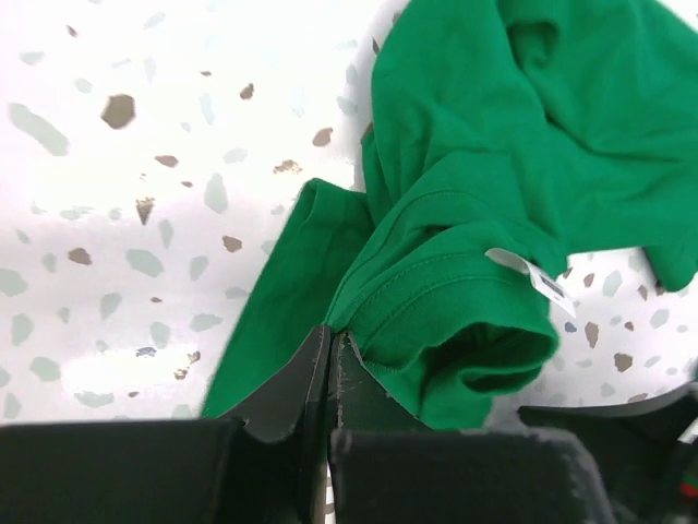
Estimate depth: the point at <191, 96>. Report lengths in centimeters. about 22.8cm
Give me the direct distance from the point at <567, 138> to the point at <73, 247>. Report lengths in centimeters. about 29.8cm
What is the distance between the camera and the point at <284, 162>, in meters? about 0.245m
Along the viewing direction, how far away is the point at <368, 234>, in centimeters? about 25.5cm
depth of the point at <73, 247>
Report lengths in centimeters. about 22.2cm
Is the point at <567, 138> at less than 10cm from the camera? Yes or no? no
